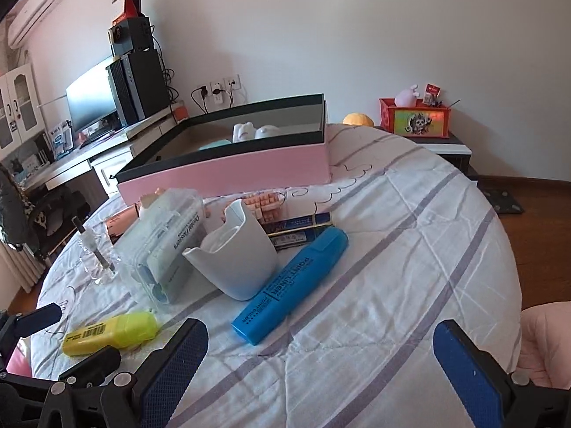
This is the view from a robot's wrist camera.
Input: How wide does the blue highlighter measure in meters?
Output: 0.024 meters
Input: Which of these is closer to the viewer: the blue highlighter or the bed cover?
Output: the bed cover
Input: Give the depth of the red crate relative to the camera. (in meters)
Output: 1.138 meters
